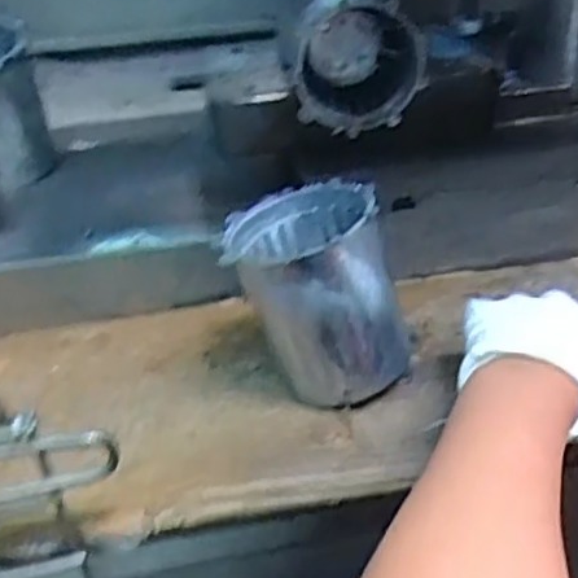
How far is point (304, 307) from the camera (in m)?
0.47
